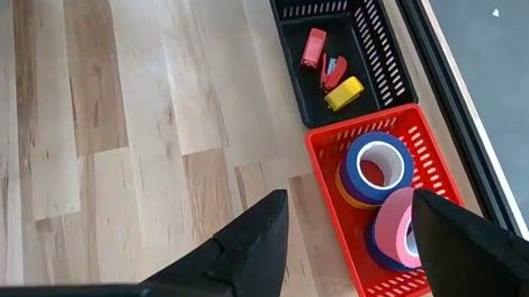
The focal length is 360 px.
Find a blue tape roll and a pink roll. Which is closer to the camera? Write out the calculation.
Blue tape roll: at (377, 147), depth ≈ 32.7 cm
Pink roll: at (395, 242), depth ≈ 28.1 cm
Depths: 28.1 < 32.7
Closer to the camera: pink roll
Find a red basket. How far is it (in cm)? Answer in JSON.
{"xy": [387, 288], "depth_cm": 31.1}
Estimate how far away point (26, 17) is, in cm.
35.8
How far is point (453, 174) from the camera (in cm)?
38.3
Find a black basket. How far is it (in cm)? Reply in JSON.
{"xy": [330, 3], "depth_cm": 40.1}
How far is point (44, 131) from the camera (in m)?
0.326
